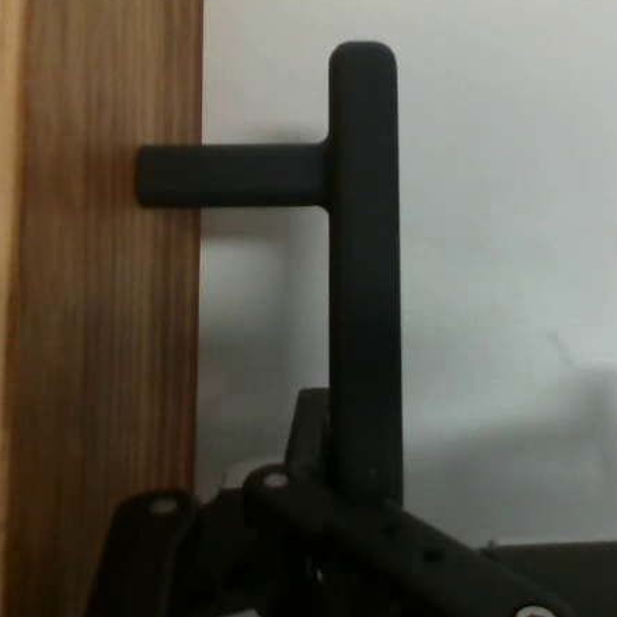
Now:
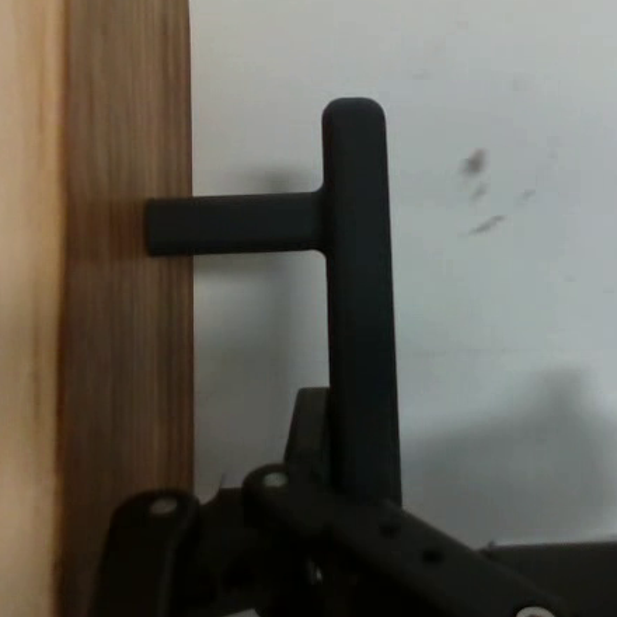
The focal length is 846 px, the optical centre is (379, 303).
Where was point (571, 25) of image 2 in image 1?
out of view
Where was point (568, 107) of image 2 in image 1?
out of view
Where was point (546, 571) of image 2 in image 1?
on the gripper
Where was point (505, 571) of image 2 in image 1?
on the gripper
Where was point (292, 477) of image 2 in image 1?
on the gripper
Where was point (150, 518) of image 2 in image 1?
on the gripper
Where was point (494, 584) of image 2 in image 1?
on the gripper
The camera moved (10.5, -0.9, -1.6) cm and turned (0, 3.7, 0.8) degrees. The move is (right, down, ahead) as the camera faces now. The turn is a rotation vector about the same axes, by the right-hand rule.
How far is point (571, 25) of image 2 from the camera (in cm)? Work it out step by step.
Match in image 1: out of view, so can't triangulate
Estimated depth: about 26.5 cm
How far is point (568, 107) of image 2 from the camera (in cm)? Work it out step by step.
Match in image 1: out of view, so can't triangulate
Estimated depth: about 26.2 cm
